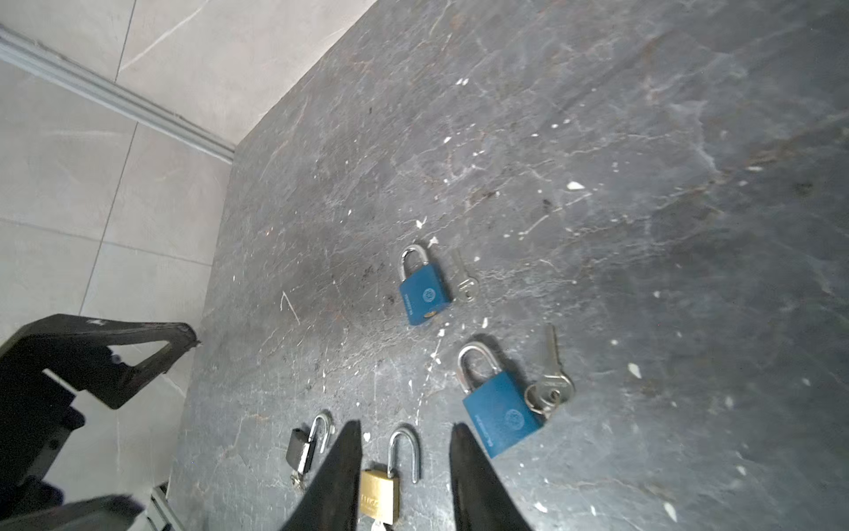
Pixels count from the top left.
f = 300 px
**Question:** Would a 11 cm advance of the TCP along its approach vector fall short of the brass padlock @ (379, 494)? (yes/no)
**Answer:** No.

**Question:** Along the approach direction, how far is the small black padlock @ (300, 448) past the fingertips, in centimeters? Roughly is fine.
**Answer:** 13 cm.

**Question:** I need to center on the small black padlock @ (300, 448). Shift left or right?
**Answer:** Left.

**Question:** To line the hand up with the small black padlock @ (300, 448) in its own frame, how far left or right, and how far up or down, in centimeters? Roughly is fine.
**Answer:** 10 cm left, then 20 cm down.

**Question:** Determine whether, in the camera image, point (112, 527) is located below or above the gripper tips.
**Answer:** Below.

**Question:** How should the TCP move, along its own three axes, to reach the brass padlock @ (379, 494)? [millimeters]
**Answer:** 18 mm left, then 161 mm down, then 68 mm forward.

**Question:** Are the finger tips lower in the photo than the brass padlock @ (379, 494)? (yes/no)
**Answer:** No.

